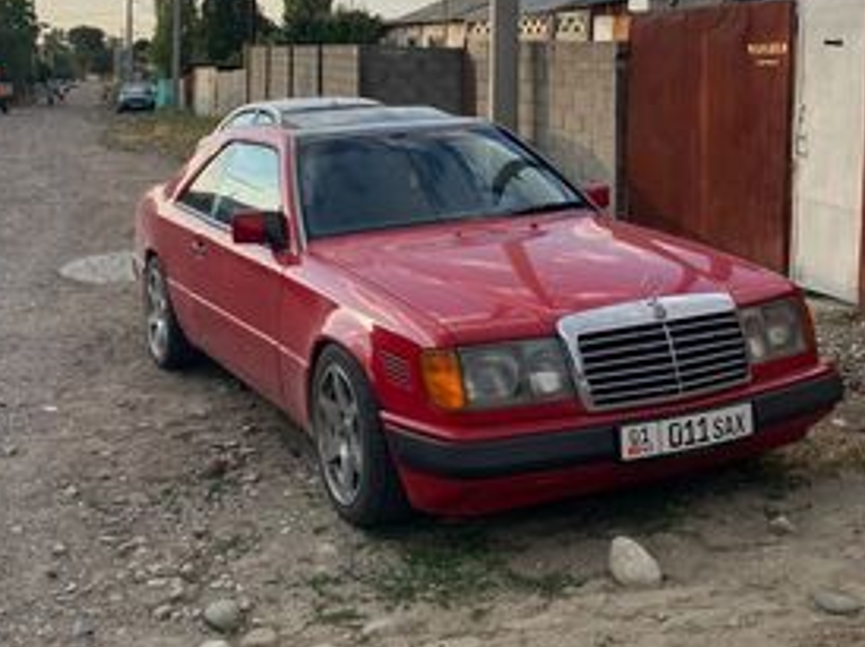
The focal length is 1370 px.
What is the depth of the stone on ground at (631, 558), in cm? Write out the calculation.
Edge pixels: (607, 568), (661, 568)
True size ~ 16.2 cm
Apparent size = 661 - 607 = 54 px
Distance = focal length * true size / apparent size = 1370 * 16.2 / 54 = 411.0 cm
